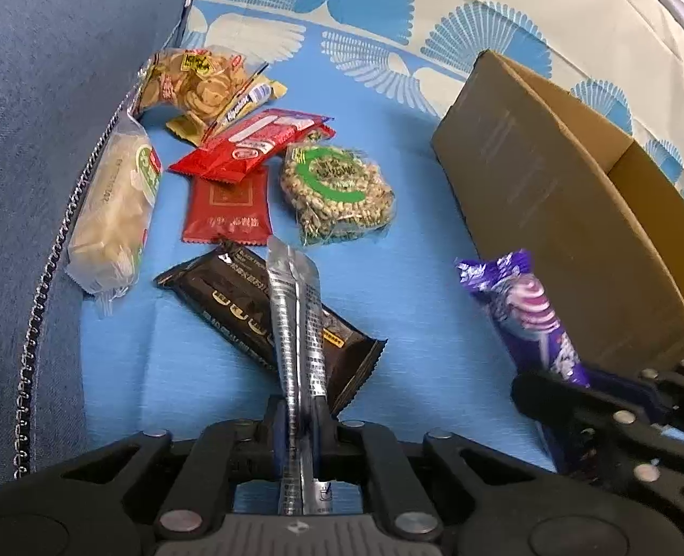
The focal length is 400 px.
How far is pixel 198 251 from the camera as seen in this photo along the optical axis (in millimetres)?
231

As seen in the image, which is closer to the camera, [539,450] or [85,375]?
[85,375]

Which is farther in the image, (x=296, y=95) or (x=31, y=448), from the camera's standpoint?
(x=296, y=95)

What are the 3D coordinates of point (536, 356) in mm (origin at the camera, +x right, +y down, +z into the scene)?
(73, 27, 134)

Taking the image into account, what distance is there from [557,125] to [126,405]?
0.32 meters

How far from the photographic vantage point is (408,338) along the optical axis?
245 mm

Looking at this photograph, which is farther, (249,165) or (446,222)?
(446,222)

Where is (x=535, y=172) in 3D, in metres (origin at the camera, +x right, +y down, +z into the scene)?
(0.146, -0.081, 0.267)

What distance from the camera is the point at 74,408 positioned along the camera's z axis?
14.1 centimetres

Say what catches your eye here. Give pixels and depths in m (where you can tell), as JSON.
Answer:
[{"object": "silver stick pack", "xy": [296, 315], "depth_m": 0.164}, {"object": "green ring label", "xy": [338, 195]}, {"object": "black bar", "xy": [237, 299], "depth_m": 0.197}, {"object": "red wrapper", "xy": [253, 144], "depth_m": 0.278}, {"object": "darker red sachet", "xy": [229, 208], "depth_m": 0.250}]

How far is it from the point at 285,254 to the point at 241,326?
0.147 ft

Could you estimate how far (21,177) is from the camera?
0.11m

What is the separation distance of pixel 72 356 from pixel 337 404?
0.431 ft

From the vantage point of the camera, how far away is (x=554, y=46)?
56.1cm

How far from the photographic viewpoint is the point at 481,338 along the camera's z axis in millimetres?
268

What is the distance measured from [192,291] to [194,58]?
18.9 centimetres

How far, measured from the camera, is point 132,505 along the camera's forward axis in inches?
2.37

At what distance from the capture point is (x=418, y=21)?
0.51m
